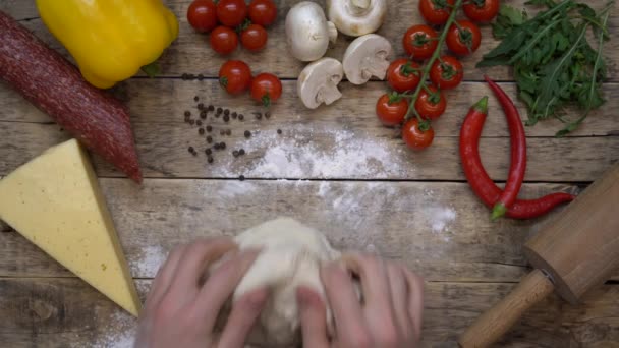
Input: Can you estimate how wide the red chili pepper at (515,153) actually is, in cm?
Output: I'd estimate 1.2 cm.
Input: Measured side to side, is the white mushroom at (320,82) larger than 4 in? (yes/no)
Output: no
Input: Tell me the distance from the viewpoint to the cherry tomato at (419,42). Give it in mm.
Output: Maybe 699 mm.
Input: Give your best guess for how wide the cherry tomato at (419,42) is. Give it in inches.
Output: roughly 1.1 in
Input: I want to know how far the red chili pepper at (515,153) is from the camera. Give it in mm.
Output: Somewhere near 715 mm.
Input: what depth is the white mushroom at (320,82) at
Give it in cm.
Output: I'd estimate 71.1 cm.
